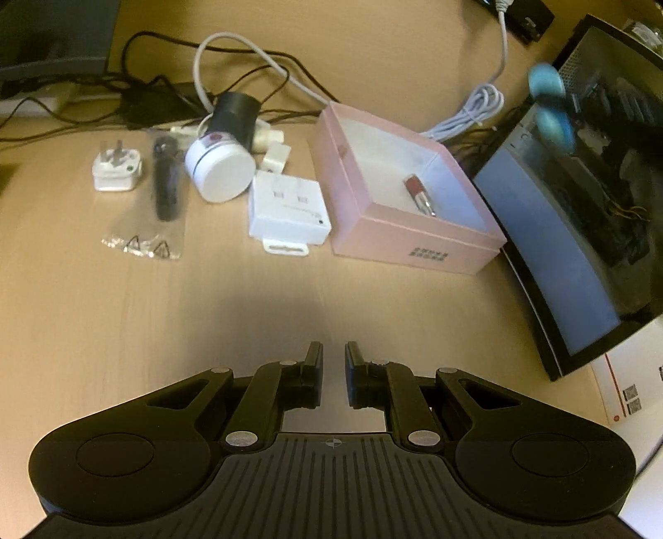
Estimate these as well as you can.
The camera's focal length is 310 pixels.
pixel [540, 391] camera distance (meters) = 0.310
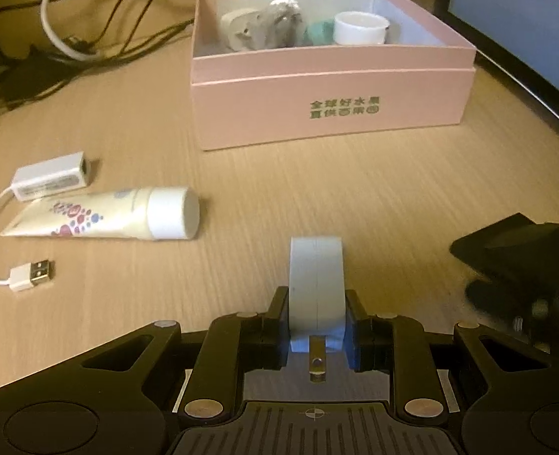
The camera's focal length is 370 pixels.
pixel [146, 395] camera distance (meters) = 0.067
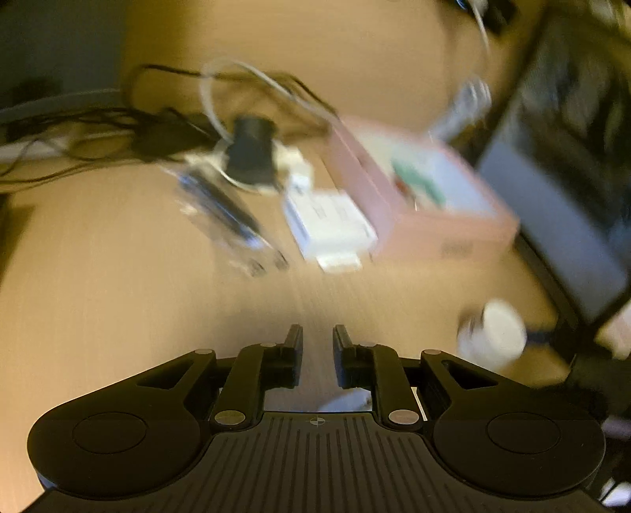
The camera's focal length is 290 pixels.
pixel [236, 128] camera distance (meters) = 0.282
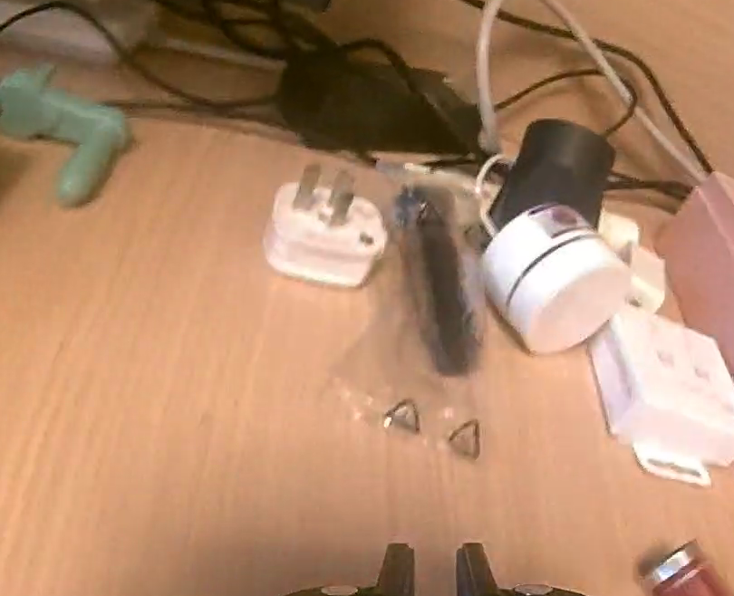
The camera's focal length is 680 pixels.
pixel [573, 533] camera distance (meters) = 0.226
